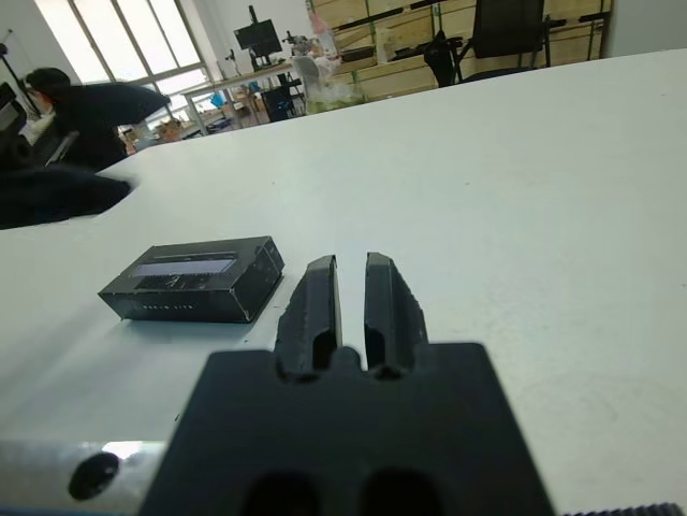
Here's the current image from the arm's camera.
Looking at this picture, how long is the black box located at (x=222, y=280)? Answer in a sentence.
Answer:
The longest side of the black box located at (x=222, y=280) is approximately 12.5 centimetres.
